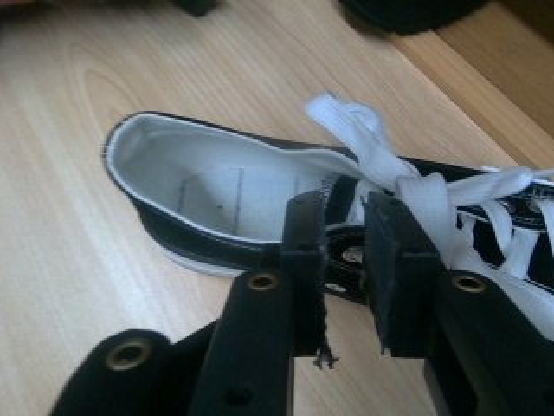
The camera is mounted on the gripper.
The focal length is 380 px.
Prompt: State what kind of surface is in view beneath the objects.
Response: A light wood-grain surface

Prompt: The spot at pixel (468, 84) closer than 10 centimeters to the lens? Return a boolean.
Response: False

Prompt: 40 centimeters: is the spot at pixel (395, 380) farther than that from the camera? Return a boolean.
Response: False

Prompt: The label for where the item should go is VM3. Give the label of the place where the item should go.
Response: VM3

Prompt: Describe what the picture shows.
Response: A black gripper with two jaws is held over a black sneaker with white laces and a pale lining, lying on a light wood-grain surface.

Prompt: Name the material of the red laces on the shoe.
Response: The laces are white, not red.

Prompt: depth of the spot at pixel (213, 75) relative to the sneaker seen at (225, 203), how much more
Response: Approx. 4.6 centimeters.

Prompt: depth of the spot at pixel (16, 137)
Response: Approx. 24.6 centimeters.

